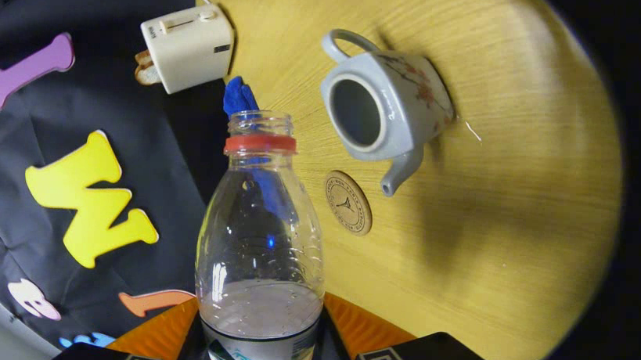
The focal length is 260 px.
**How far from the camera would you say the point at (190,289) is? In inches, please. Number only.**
21.0

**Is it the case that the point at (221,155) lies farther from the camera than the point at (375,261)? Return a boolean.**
true

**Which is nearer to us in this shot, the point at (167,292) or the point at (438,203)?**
point at (438,203)

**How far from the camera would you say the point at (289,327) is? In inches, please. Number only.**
3.3

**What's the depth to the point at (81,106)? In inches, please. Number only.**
13.7

